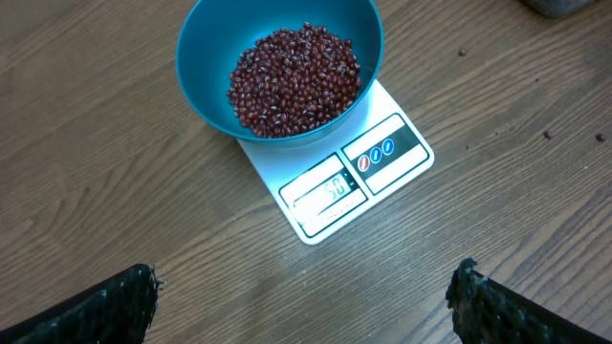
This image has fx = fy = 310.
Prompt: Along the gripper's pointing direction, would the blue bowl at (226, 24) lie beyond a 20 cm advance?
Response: Yes.

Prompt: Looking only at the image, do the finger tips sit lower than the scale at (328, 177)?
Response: Yes.

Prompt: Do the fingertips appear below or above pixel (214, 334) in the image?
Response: Above.

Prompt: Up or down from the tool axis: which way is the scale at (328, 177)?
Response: Down.

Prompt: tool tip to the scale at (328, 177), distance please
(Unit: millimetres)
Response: About 207 mm.

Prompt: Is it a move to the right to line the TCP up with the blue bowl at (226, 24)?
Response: No.

